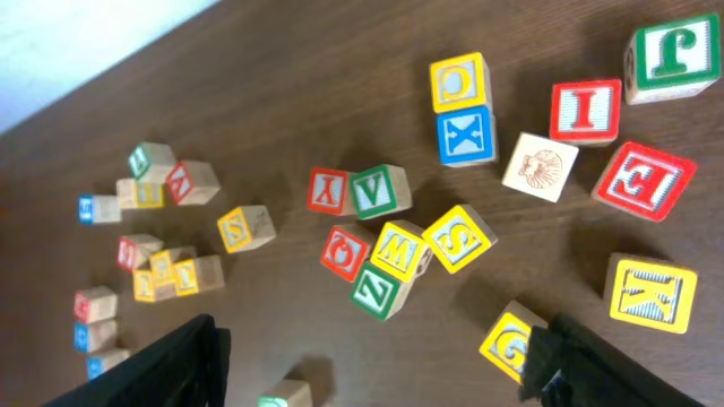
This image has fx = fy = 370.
Which edge of the red-faced cube at [647, 175], right or left as the camera sees it, should a person grab to hold it at the end nearest the gripper?
a) left
b) right
a
From the camera's view, which way, left or right, would the gripper need to slide to meet the yellow cube at [649, 286]?
a) right
b) left
a
